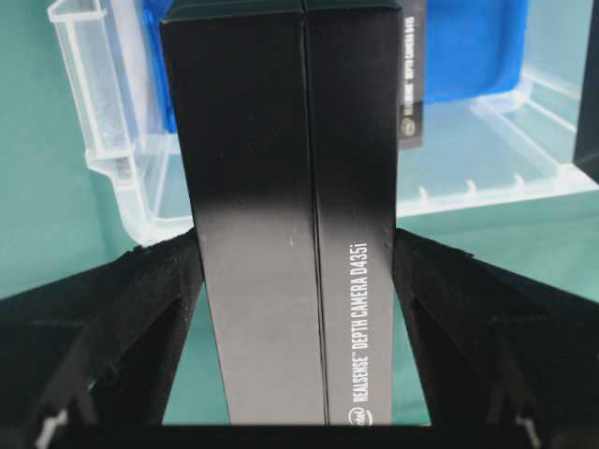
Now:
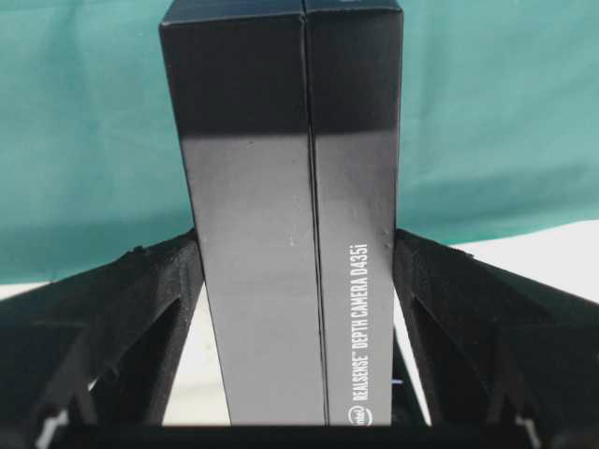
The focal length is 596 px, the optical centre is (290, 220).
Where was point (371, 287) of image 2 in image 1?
moved
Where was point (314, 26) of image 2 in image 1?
moved
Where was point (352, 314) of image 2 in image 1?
moved
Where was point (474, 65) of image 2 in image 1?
hidden
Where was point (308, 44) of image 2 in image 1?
moved
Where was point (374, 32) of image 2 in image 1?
moved
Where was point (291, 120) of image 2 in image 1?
moved
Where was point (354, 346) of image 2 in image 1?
moved
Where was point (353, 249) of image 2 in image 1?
moved
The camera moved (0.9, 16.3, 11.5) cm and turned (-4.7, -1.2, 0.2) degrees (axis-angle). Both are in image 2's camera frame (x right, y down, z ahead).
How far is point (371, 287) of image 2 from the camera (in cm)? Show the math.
Same point in image 1: it moved, so can't triangulate
Depth by eye ≈ 16.2 cm
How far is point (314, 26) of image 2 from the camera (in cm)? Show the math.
Same point in image 1: it moved, so can't triangulate
Depth by eye ≈ 12.5 cm
